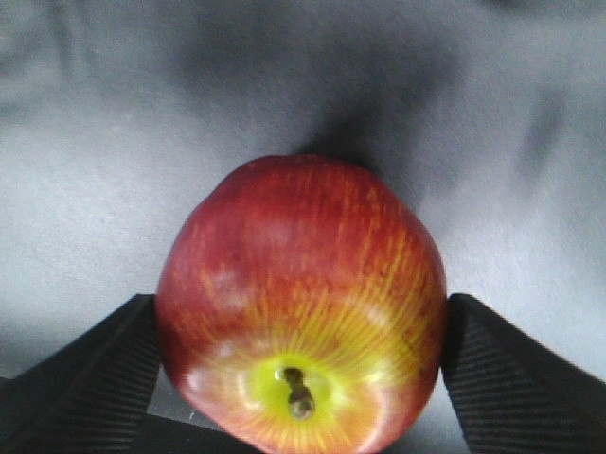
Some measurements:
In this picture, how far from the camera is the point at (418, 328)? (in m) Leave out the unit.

0.101

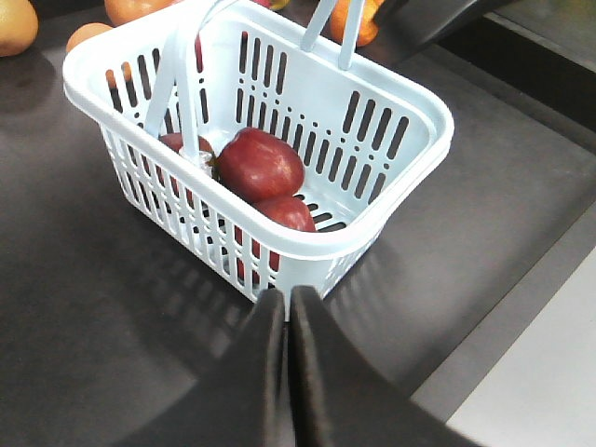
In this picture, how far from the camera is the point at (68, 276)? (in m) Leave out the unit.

0.400

